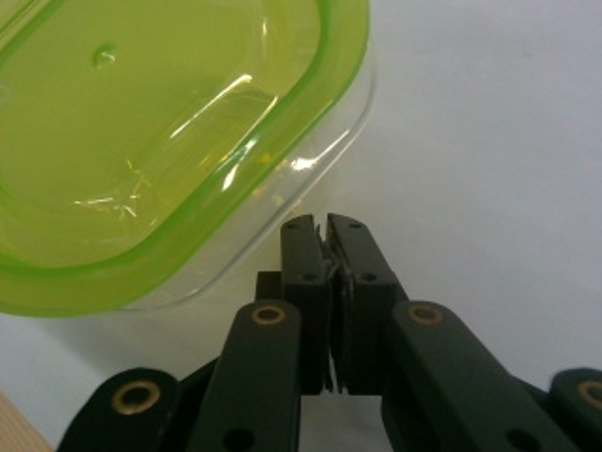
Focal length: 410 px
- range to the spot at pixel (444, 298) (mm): 131
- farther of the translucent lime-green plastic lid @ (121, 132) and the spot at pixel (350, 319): translucent lime-green plastic lid @ (121, 132)
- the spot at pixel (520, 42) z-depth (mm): 151
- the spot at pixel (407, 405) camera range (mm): 64
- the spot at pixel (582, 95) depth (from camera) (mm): 141
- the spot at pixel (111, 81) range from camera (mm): 169
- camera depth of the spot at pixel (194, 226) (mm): 129
